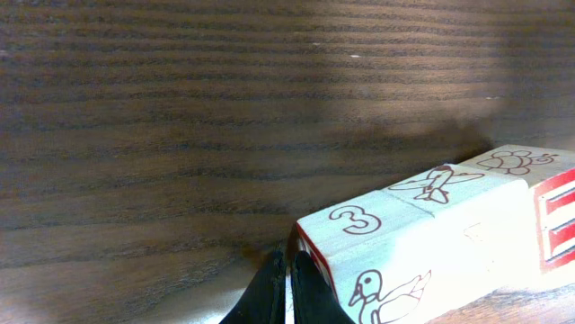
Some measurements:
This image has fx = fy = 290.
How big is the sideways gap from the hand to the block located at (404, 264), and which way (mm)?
The horizontal offset in the image from the tool tip to the block located at (404, 264) is 31 mm right.
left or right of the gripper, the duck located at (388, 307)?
Measured against the claw, the duck located at (388, 307) lies right.
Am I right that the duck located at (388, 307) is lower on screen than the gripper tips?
Yes.
